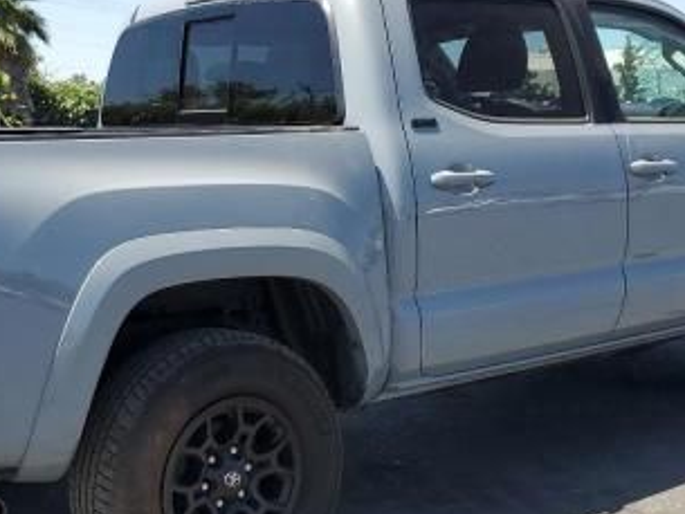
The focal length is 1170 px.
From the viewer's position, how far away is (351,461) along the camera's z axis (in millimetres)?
5059

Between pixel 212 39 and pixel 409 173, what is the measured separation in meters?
1.16

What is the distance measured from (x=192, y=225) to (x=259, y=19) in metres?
1.26

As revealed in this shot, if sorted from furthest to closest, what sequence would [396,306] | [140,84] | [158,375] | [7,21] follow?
1. [7,21]
2. [140,84]
3. [396,306]
4. [158,375]

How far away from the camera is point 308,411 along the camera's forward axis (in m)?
3.50

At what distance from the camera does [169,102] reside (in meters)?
4.69

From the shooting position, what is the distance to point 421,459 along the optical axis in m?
5.06

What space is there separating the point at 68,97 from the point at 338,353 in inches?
1774

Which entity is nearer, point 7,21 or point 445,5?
point 445,5

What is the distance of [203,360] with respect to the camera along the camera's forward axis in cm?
325

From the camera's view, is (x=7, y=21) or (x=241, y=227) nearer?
(x=241, y=227)

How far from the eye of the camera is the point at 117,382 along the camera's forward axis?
321cm

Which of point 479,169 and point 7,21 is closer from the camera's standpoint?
point 479,169

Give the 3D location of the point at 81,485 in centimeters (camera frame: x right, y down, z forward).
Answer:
(-72, 63, 318)

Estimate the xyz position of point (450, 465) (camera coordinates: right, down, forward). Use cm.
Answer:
(46, 89, 495)

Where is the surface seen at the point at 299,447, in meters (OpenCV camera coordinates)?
(-0.13, 0.58, 3.50)

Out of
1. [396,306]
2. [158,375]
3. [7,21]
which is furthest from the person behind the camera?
[7,21]

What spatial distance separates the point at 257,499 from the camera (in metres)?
3.45

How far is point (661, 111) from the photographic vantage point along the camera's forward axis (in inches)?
190

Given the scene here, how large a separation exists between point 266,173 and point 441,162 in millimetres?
700

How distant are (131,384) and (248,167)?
71 cm

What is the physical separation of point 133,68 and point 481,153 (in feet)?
5.47

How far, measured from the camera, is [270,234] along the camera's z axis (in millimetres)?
3378
